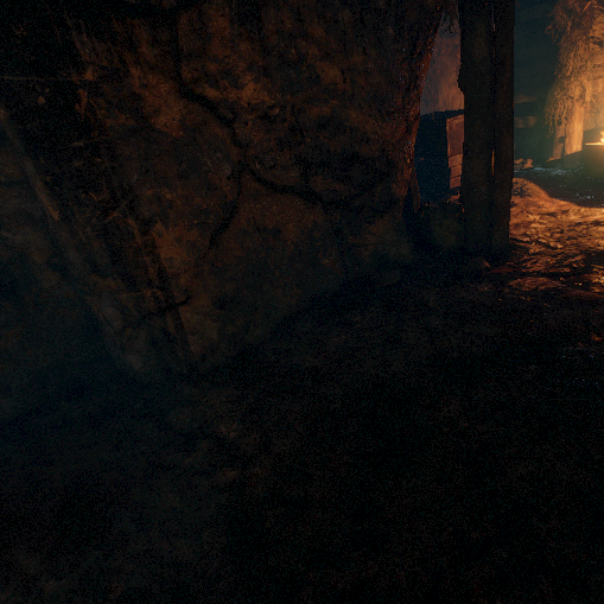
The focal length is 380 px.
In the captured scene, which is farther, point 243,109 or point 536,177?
point 536,177

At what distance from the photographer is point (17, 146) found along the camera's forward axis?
3.26 metres

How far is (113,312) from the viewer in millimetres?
3967

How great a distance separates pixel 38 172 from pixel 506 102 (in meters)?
4.77

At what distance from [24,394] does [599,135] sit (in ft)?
36.7

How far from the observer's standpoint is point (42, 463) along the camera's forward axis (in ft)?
10.6

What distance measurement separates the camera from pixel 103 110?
3.22 metres

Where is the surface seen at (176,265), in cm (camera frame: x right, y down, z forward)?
(-123, -36, 375)

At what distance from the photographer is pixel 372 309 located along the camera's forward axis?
4.43 meters

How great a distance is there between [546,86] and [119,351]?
10.1 metres

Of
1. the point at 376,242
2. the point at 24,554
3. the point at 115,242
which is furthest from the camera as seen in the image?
the point at 376,242

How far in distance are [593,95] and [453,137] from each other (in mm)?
3286

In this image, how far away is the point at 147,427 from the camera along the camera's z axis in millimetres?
3498

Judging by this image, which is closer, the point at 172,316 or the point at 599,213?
the point at 172,316

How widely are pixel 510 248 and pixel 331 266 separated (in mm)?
2397

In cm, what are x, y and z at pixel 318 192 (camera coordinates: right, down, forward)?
(20, -130, 459)

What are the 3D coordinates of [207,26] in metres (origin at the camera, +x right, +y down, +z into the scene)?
(-0.81, -2.37, 3.35)

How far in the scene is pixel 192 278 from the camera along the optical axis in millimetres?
3830

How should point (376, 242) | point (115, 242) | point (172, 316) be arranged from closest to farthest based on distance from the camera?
point (115, 242)
point (172, 316)
point (376, 242)

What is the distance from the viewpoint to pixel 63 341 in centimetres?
491

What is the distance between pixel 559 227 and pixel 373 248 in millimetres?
2729

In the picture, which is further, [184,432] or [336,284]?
[336,284]

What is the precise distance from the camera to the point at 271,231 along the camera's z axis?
443 cm
